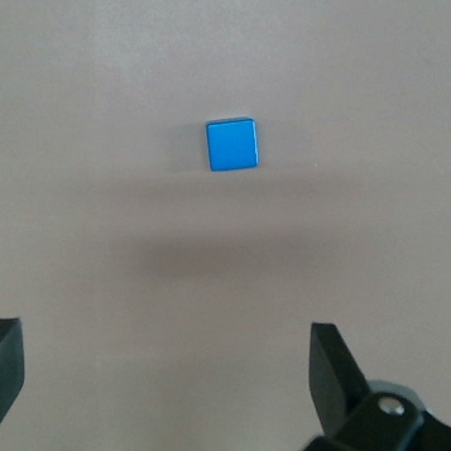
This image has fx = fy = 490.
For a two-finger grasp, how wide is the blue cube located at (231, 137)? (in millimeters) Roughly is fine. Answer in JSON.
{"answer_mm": 50}

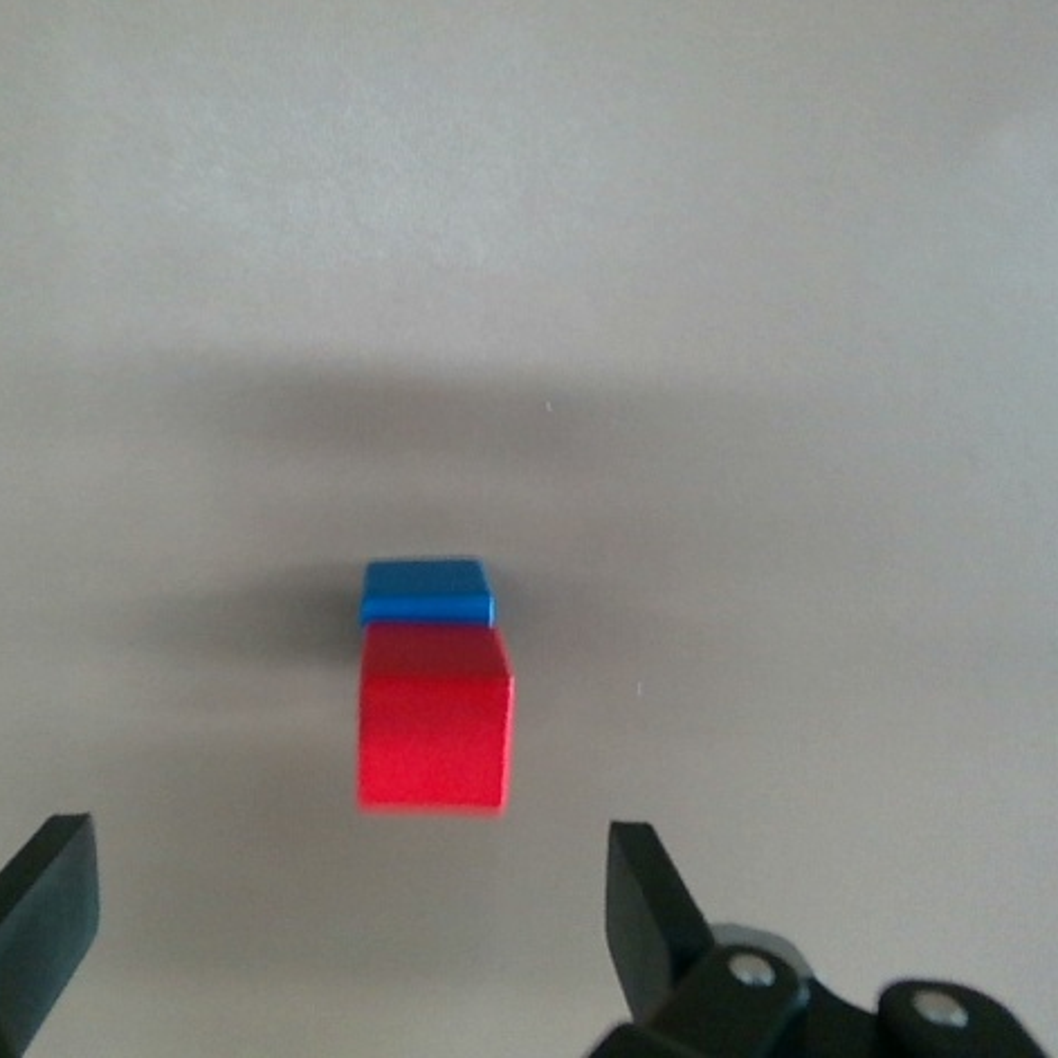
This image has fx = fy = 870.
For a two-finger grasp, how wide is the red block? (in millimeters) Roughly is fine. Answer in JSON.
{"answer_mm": 47}

